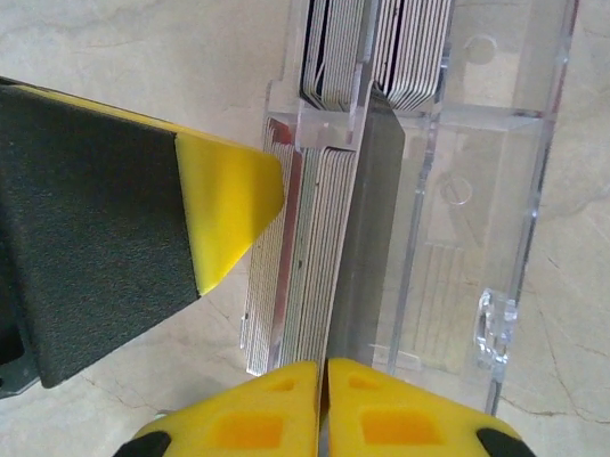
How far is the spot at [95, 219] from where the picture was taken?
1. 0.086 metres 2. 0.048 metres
1.
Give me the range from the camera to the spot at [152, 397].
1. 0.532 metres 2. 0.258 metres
2.
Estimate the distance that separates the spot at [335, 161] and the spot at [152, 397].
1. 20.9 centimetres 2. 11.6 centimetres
1.
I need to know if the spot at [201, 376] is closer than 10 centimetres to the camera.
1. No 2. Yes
1.
